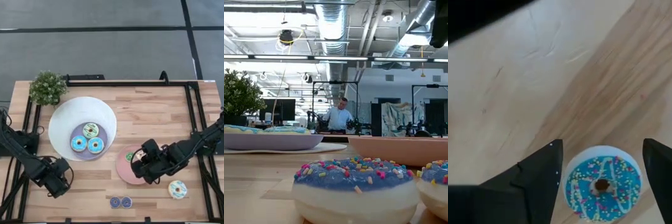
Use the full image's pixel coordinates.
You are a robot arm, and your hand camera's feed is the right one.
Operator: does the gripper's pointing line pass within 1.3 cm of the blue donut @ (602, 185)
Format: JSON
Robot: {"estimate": false}
